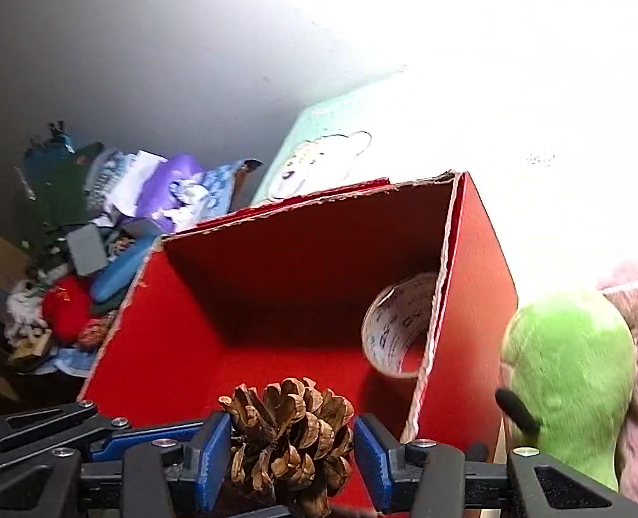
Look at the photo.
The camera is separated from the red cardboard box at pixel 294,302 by 441 millimetres.
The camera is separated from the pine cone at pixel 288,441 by 132 millimetres.
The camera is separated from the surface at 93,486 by 80 millimetres.
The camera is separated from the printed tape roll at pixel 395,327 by 337 millimetres.
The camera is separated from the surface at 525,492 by 70 millimetres.
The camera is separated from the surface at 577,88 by 427 millimetres.
